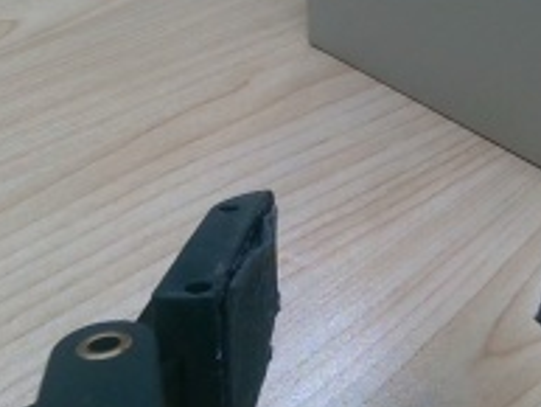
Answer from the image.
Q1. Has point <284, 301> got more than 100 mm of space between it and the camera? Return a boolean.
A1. True

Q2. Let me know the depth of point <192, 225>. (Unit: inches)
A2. 6.8 in.

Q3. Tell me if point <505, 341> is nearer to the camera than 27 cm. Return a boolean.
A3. True

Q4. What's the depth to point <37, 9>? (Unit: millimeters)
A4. 265 mm.

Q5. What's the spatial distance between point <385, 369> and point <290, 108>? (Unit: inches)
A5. 4.0 in.

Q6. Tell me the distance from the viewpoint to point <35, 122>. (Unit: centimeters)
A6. 21.1 cm.

